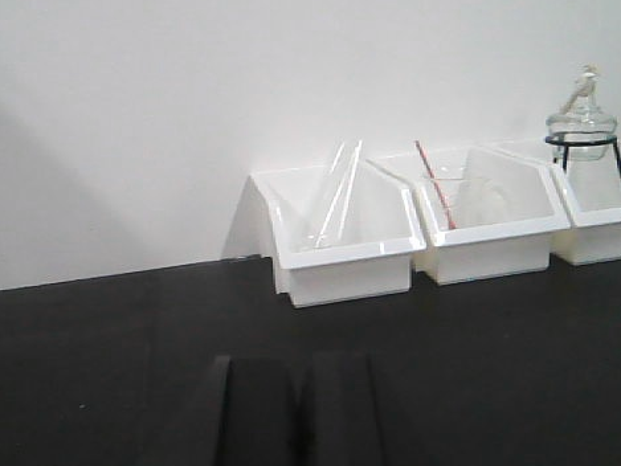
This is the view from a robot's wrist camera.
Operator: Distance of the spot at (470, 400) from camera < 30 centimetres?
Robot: No.
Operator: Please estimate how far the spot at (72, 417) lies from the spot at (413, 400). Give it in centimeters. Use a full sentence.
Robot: The spot at (72, 417) and the spot at (413, 400) sit about 26.8 centimetres from each other.
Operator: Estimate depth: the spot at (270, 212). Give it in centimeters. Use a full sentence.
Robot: From the viewpoint of this photo, the spot at (270, 212) is 67.4 centimetres away.
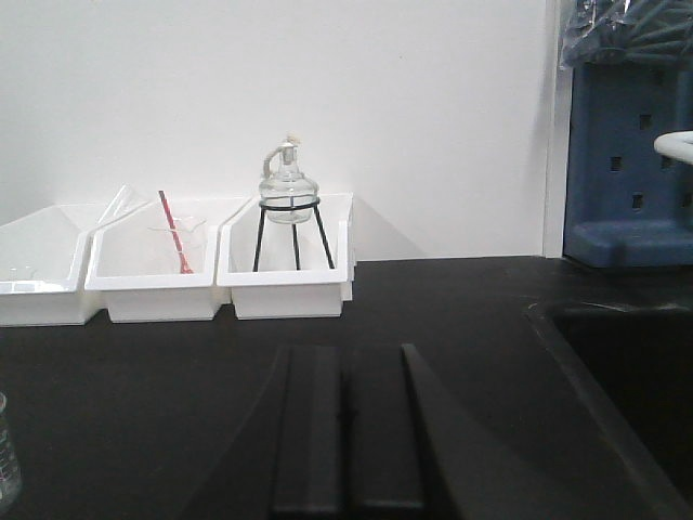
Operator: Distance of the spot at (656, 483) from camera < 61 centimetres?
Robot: Yes.
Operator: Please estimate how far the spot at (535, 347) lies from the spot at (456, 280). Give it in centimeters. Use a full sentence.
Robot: The spot at (535, 347) and the spot at (456, 280) sit about 20.2 centimetres from each other.
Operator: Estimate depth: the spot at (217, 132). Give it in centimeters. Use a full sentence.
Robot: From the viewpoint of this photo, the spot at (217, 132) is 79.7 centimetres away.
